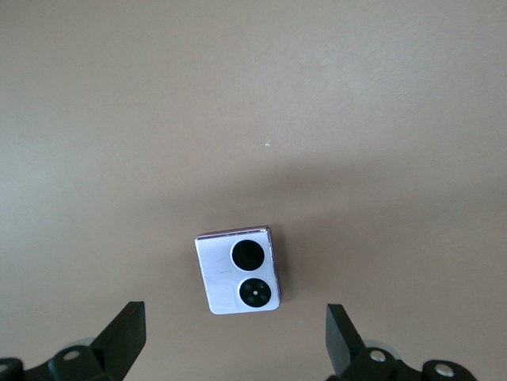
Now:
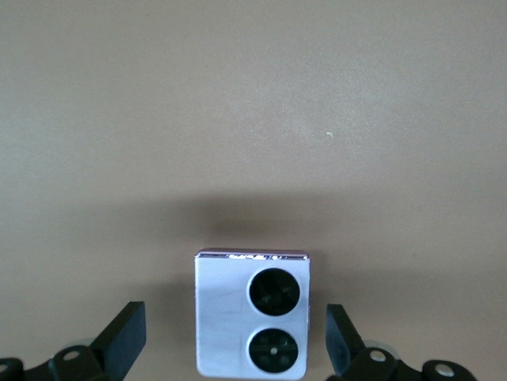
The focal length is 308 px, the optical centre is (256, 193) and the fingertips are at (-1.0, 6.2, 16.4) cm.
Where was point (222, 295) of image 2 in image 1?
[216, 262]
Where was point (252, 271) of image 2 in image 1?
[231, 244]
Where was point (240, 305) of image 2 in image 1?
[228, 266]
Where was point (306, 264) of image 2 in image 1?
[265, 234]
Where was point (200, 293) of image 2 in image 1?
[202, 262]
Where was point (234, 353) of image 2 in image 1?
[231, 298]
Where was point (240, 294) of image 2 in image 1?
[227, 260]
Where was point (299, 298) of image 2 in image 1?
[264, 257]
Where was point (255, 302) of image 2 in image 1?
[237, 263]
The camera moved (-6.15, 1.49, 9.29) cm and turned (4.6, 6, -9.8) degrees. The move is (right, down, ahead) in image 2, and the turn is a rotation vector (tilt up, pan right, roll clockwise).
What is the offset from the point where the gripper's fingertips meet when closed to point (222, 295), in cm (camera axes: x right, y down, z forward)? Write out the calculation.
In image 1: (216, 262)
Lens distortion: small
With the camera's turn undone = (216, 262) rotated by (-4.6, -6, 9.8) degrees = (168, 279)
Shift in x = 168 - 222 = -54 px
Pixels from centre = 168 - 256 = -88 px
Depth = (focal length × move right - pixels from centre × move ahead) / shift = (308 × (-6.15) - (-88) × 9.29) / (-54) = (-1894.2 - (-817.52)) / (-54) = -1076.68 / (-54) = 19.9 cm
Right of the camera = (x - centre x) × depth / focal length = (222 - 256) × 19.9 / 308 = -2.2 cm
Down from the camera = (y - centre y) × depth / focal length = (295 - 193) × 19.9 / 308 = 6.6 cm
From the fingertips = (right, down, depth) - fingertips = (-2.2, 6.6, 19.9) - (-1.0, 6.2, 16.4) = (-1.2, 0.4, 3.5) cm
If I closed now, would that point be between the fingertips? no
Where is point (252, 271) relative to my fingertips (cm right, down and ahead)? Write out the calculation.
In image 1: (231, 244)
Lens distortion: small
With the camera's turn undone = (231, 244) rotated by (-4.6, -6, 9.8) degrees = (187, 263)
Shift in x = 187 - 252 = -65 px
Pixels from centre = 187 - 256 = -69 px
Depth = (focal length × move right - pixels from centre × move ahead) / shift = (308 × (-6.15) - (-69) × 9.29) / (-65) = (-1894.2 - (-641.01)) / (-65) = -1253.19 / (-65) = 19.3 cm
Right of the camera = (x - centre x) × depth / focal length = (252 - 256) × 19.3 / 308 = -0.3 cm
Down from the camera = (y - centre y) × depth / focal length = (271 - 193) × 19.3 / 308 = 4.9 cm
From the fingertips = (right, down, depth) - fingertips = (-0.3, 4.9, 19.3) - (-1.0, 6.2, 16.4) = (0.7, -1.3, 2.9) cm
If I closed now, would that point be between the fingertips? no
